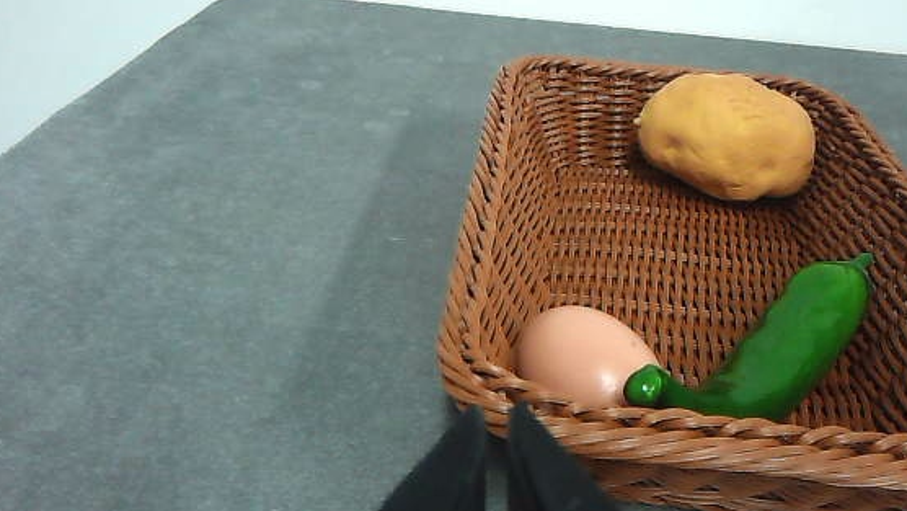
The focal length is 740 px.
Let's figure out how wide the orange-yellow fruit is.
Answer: 6.3 cm.
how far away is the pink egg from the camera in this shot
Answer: 24.8 cm.
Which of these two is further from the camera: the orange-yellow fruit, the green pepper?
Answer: The orange-yellow fruit.
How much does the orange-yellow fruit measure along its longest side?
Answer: 9.1 cm.
